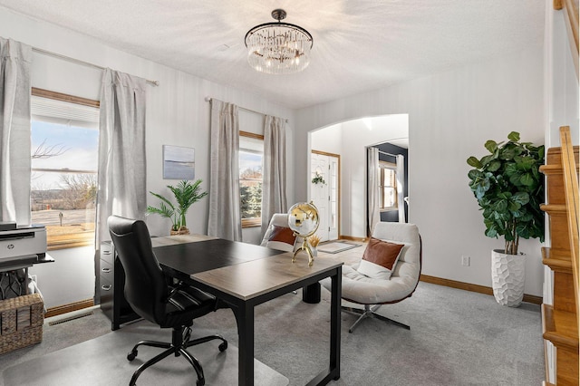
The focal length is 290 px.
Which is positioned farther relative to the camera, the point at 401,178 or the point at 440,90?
the point at 401,178

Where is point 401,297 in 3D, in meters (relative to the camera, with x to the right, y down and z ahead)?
(0.95, 0.89, 2.49)

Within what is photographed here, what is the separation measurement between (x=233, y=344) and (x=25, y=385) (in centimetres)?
132

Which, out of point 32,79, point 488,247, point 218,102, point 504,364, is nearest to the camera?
point 504,364

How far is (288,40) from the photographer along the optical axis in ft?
8.95

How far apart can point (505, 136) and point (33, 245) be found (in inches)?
195

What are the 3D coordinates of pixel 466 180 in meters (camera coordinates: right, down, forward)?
(2.26, -0.16, 3.76)

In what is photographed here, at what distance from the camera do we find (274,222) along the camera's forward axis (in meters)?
4.03

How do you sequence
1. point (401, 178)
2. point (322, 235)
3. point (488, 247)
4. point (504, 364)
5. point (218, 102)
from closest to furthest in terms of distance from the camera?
point (504, 364) < point (488, 247) < point (218, 102) < point (322, 235) < point (401, 178)

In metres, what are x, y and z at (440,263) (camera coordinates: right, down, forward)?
(2.03, 0.95, 3.95)

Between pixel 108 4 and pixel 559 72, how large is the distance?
3642 mm

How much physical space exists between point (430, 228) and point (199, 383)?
135 inches

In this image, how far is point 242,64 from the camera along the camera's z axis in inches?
151

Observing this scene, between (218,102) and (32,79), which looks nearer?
(32,79)

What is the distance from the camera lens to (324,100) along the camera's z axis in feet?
17.0

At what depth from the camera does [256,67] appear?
3006 millimetres

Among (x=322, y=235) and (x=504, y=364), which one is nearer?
(x=504, y=364)

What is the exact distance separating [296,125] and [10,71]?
13.6ft

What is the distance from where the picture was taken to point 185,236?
3133 millimetres

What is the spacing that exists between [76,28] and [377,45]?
3.16 meters

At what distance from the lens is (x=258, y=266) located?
1.93 m

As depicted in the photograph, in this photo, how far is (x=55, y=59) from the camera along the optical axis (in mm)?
2975

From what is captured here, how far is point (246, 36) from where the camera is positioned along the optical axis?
2.84 meters
